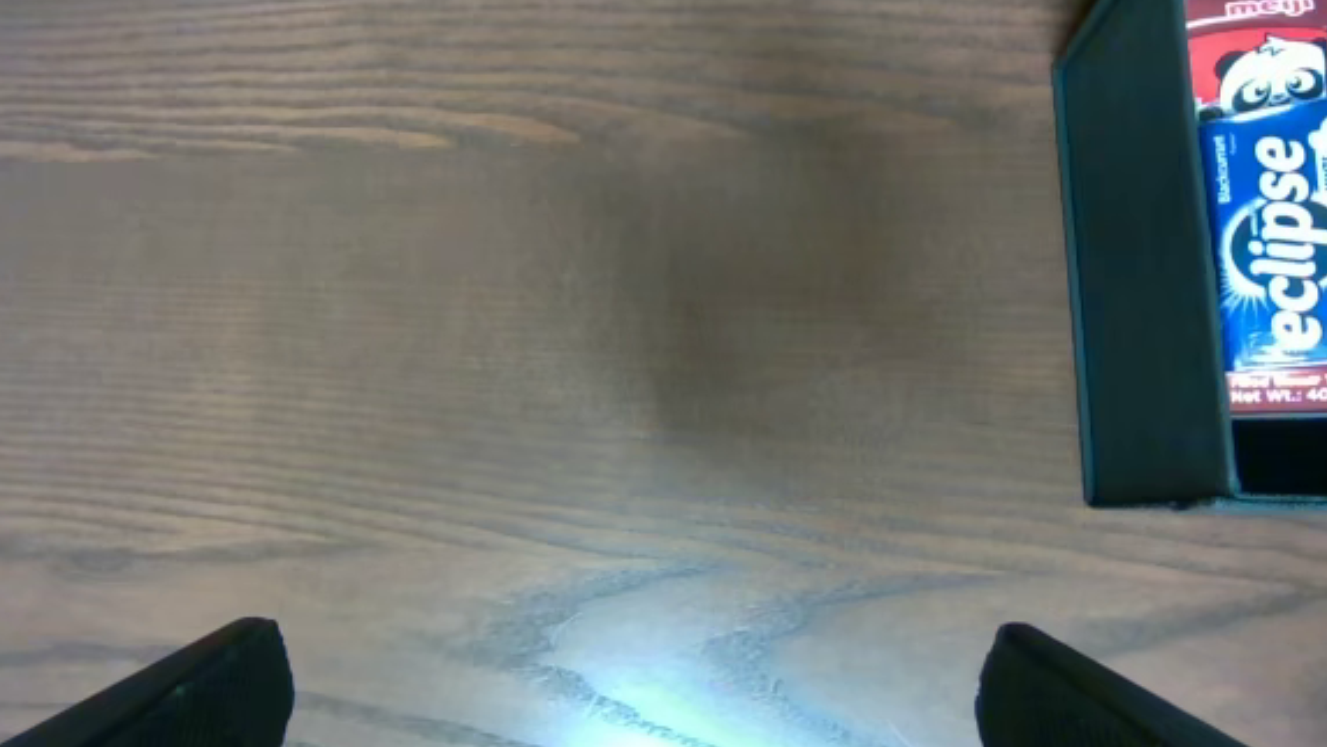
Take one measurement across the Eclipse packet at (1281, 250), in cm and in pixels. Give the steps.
Physical size ~ 8.9 cm
Edge pixels: (1281, 110), (1281, 411)
Apparent size = 411 - 110 = 301 px
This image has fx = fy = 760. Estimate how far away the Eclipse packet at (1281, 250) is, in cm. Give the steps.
Distance from the camera = focal length * physical size / apparent size = 760 * 8.9 / 301 = 22.5 cm
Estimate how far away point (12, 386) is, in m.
0.35
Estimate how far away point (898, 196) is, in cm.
30.9
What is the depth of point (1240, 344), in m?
0.22
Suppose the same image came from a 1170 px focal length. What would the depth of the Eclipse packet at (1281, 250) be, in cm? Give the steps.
Distance from the camera = focal length * physical size / apparent size = 1170 * 8.9 / 301 = 34.6 cm
